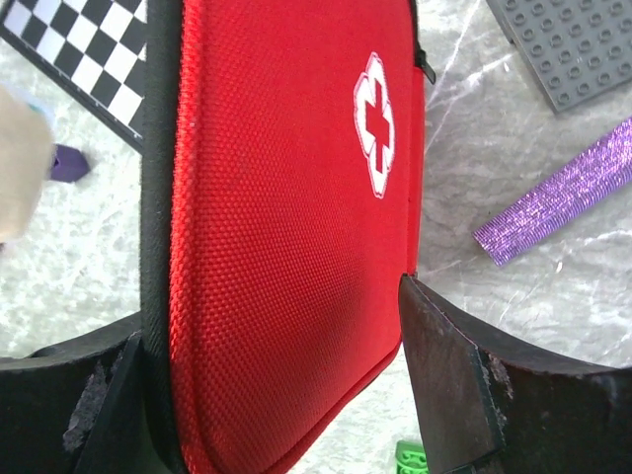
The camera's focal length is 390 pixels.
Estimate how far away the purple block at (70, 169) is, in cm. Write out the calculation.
True span ≈ 4.3 cm
Opposite edges: (67, 182), (75, 148)
Span in the image = √((75 − 67)² + (182 − 148)²) = 35 px
Distance from the camera = focal length × true span / span in the image = 390 × 4.3 / 35 = 47.9 cm
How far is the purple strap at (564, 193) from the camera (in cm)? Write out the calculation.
True span ≈ 3.7 cm
Opposite edges: (551, 175), (579, 214)
Span in the image = √((579 − 551)² + (214 − 175)²) = 48 px
Distance from the camera = focal length × true span / span in the image = 390 × 3.7 / 48 = 30.1 cm
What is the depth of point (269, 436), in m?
0.114
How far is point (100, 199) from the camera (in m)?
0.478
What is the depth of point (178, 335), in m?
0.083
